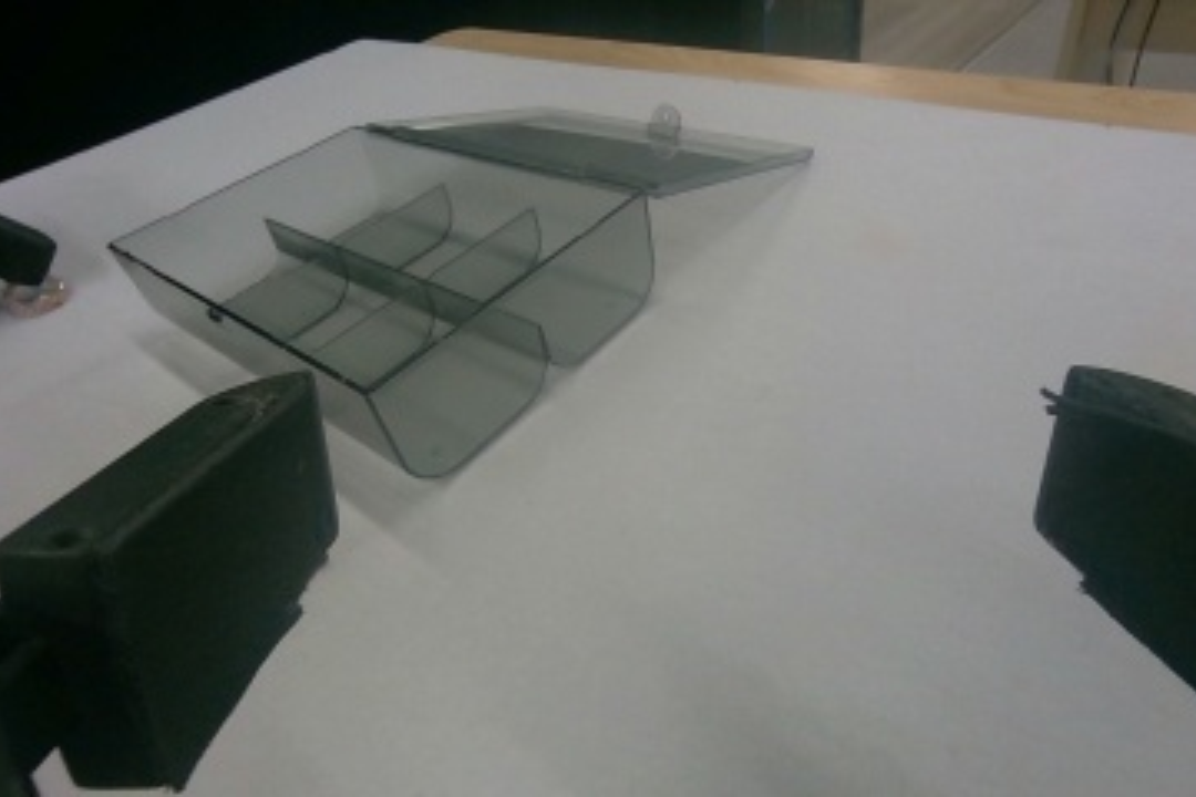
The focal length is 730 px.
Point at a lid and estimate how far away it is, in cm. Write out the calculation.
Pixel: (656, 157)
Endpoints: (453, 151), (812, 151)
Apparent size = 812 - 453 = 359 px
True size: about 16.9 cm
Distance = focal length * true size / apparent size = 730 * 16.9 / 359 = 34.4 cm
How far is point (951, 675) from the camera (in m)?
0.157
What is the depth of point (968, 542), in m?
0.181
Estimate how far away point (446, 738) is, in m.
0.163
